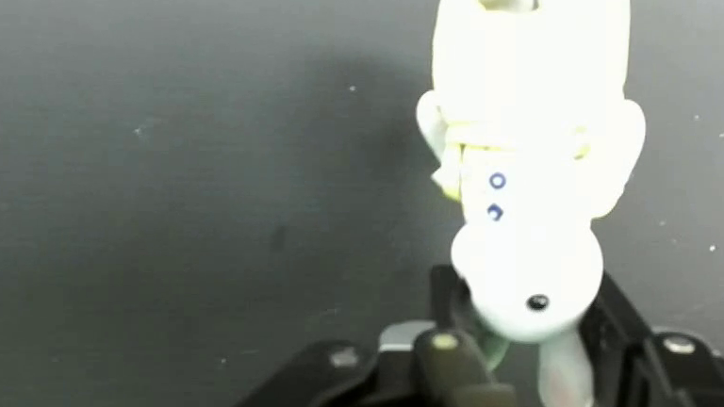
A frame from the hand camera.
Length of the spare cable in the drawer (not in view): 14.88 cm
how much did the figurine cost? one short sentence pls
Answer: I can't tell its price from the photo.
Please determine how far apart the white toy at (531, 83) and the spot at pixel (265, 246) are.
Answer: It's about 113 mm.
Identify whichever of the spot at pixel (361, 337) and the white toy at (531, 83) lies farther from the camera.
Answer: Probably the spot at pixel (361, 337).
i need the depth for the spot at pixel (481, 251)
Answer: Roughly 151 mm.
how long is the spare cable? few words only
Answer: 14.88 cm
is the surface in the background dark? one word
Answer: Yes
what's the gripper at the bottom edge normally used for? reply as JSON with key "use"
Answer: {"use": "grasping and holding objects"}
